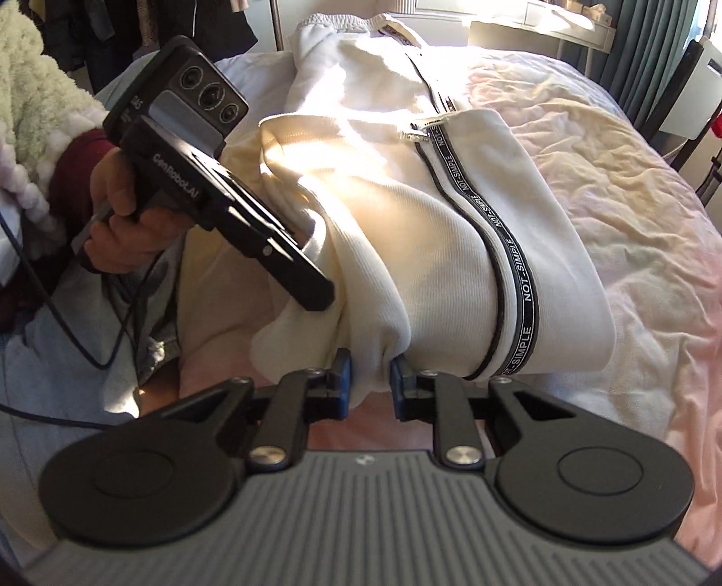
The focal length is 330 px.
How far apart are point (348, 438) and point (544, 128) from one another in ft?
1.559

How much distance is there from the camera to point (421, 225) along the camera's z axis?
0.623ft

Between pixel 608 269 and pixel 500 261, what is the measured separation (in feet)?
0.644

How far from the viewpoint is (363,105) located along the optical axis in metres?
0.381

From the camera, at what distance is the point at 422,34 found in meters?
1.112

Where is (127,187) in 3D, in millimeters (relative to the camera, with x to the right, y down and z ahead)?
(-162, -61, 180)

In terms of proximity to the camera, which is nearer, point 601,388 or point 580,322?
point 580,322

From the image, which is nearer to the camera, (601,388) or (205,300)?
(601,388)

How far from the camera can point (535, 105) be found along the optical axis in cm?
44.4

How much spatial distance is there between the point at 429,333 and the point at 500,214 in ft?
0.375

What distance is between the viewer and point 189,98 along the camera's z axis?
7.37 inches

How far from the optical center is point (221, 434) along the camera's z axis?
2.42 inches

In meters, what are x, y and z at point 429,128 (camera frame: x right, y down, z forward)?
(0.056, -0.131, 0.274)

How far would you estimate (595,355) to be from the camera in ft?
0.604

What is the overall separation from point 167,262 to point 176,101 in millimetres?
174

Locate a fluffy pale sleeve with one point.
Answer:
(41, 112)

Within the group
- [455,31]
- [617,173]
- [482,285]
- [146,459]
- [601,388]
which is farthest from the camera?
[455,31]

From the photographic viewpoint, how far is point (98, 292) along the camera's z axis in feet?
0.844

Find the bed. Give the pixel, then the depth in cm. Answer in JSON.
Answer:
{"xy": [631, 233], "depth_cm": 30.0}
